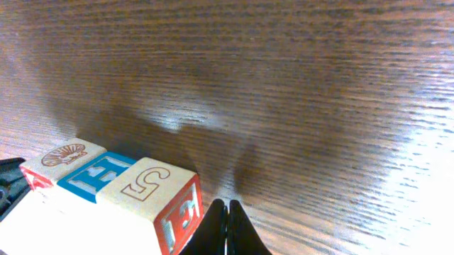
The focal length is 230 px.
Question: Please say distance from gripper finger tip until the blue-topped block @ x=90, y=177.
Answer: 7 centimetres away.

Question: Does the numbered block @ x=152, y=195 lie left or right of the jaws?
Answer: From what I can see, left.

